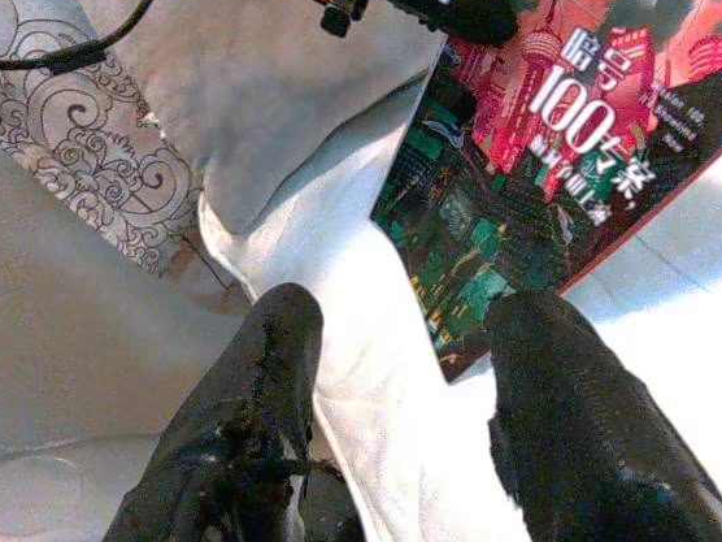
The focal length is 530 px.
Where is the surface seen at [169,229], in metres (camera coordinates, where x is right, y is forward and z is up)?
(-0.209, 0.574, 0.045)

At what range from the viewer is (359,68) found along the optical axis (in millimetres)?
398

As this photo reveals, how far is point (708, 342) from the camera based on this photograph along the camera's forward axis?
8.97 inches

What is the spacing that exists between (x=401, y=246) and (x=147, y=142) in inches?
12.41

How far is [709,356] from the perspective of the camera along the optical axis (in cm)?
22.5

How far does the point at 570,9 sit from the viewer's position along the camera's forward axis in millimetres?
229

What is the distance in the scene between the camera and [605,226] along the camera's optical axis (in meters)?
0.23

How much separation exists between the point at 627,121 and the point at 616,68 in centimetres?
2.3

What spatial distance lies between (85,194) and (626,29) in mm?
494

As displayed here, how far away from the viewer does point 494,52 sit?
0.27 meters

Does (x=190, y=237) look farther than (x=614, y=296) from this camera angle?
Yes

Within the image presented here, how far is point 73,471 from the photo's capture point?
328 mm

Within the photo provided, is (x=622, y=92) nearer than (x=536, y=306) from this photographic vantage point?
No

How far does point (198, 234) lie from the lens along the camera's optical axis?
1.973 feet

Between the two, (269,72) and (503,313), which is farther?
(269,72)

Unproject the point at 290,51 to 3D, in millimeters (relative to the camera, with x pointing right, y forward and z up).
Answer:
(-52, 381, 159)

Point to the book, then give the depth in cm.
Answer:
(561, 131), 23.9 cm
